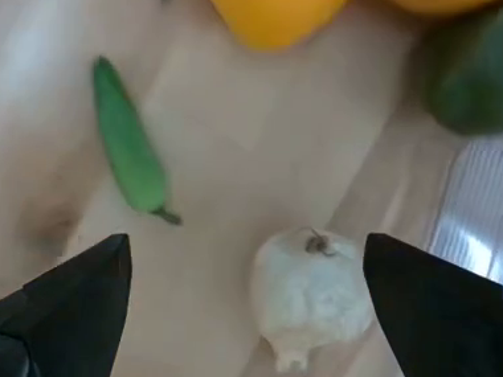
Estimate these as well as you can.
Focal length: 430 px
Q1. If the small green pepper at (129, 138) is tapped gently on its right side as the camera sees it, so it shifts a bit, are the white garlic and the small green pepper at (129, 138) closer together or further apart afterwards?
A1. further apart

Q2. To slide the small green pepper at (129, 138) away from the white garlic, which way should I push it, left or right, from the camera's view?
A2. left

